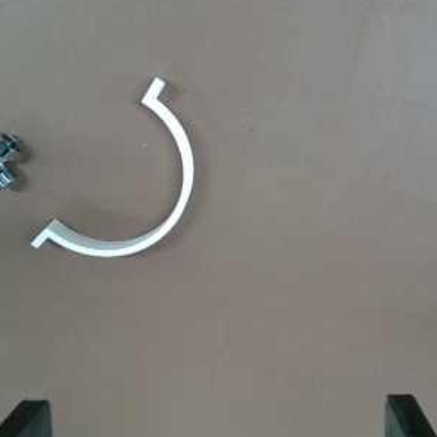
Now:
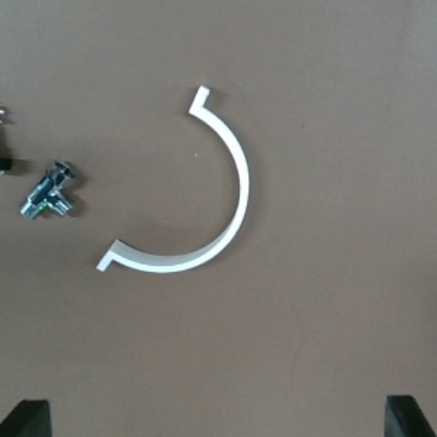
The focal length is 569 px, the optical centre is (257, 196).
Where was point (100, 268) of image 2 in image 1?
[34, 244]
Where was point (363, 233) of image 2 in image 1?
[297, 240]
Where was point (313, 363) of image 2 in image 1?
[236, 362]
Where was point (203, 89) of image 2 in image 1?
[159, 82]
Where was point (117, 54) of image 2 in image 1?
[78, 36]
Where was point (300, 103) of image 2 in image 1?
[251, 107]
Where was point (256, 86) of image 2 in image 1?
[210, 86]
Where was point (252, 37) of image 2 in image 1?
[212, 37]
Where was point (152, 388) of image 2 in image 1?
[73, 371]
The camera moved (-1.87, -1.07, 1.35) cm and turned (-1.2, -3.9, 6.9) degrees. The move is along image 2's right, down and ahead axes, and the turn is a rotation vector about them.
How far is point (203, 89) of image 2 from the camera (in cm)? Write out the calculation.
In image 1: (159, 82)
Lens distortion: small
Corrected for the turn = (159, 82) rotated by (1.2, 3.9, -6.9) degrees = (184, 81)
Parallax in x = 184 − 203 = -19 px
Pixels from centre = 184 − 257 = -73 px
Depth = (focal length × move right − pixels from centre × move ahead) ÷ parallax = (569 × (-1.87) − (-73) × 1.35) ÷ (-19) = (-1064.03 − (-98.55)) ÷ (-19) = -965.48 ÷ (-19) = 50.8 cm
